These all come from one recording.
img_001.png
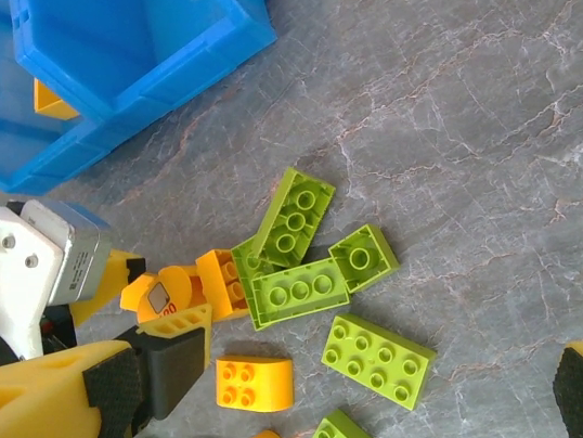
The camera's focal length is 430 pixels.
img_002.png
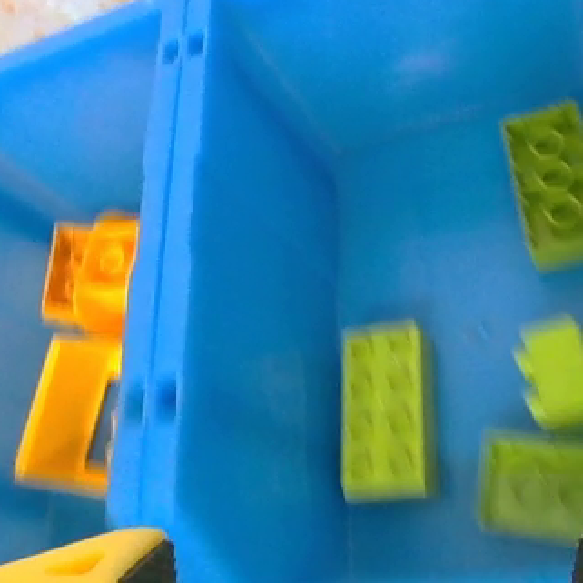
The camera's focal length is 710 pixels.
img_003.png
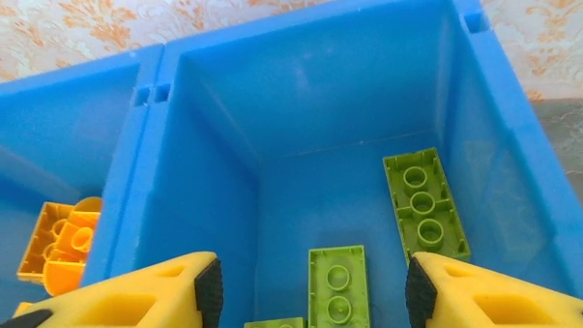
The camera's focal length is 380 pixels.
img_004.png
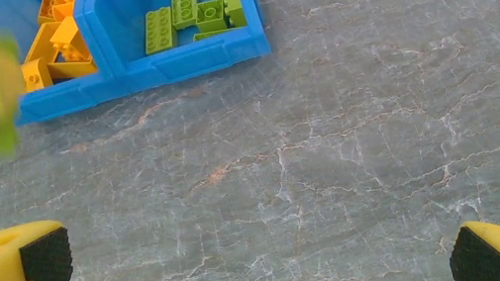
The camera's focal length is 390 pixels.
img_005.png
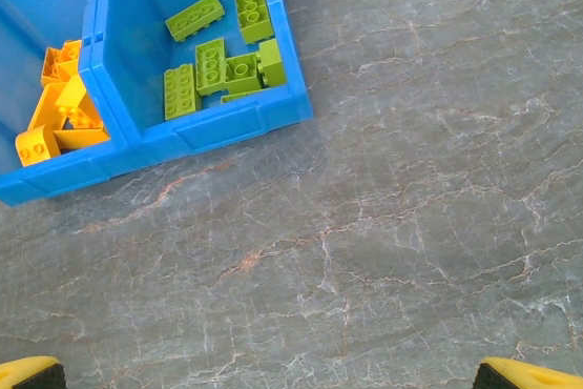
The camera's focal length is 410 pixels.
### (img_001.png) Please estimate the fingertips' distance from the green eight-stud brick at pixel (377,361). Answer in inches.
About 6.7 in from the green eight-stud brick at pixel (377,361).

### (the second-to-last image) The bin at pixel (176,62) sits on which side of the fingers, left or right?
Hmm, left.

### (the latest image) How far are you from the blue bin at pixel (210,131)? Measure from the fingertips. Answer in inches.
The blue bin at pixel (210,131) is 10.7 in away.

